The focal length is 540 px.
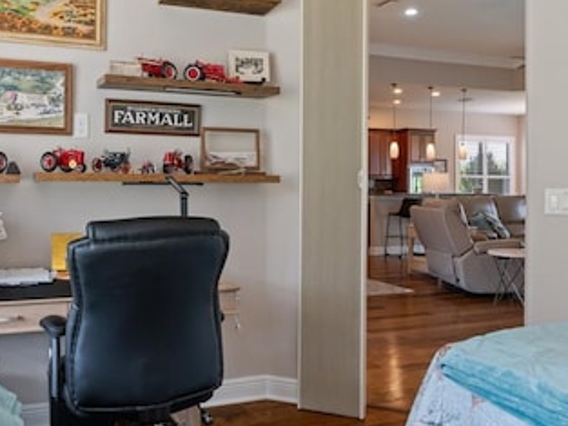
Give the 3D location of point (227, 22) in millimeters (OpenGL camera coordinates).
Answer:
(-309, 1023, -2851)

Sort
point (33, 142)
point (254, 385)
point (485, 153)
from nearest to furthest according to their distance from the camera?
point (33, 142)
point (254, 385)
point (485, 153)

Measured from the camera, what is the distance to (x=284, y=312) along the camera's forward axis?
2.98 m

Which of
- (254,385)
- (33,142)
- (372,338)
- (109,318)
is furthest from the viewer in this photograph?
(372,338)

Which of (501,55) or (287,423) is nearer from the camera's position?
(287,423)

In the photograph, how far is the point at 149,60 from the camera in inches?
101

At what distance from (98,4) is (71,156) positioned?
78cm

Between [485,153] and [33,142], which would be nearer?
[33,142]

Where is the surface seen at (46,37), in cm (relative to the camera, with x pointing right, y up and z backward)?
(-113, 84, -243)

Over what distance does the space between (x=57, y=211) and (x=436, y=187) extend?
8.97 metres

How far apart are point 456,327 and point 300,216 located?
2.40 m

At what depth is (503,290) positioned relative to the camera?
6.00 m

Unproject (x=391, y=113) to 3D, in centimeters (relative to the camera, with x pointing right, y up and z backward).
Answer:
(203, 196, -1077)

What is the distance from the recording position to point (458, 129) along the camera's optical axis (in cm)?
1143

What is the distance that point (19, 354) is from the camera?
2.45 meters

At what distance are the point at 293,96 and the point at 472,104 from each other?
8609 mm

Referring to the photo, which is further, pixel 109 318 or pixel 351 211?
pixel 351 211

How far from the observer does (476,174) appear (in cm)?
1188

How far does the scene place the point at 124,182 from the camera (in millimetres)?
2474

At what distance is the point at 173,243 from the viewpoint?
1.58m

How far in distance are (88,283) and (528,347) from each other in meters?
1.23

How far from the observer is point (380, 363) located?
12.1ft

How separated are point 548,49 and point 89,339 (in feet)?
7.54
